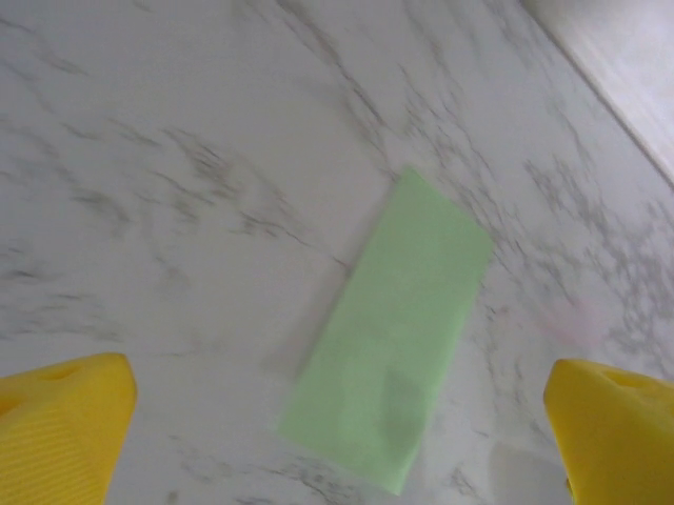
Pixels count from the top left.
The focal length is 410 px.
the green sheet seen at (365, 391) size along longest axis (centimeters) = 20
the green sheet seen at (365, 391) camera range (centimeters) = 25
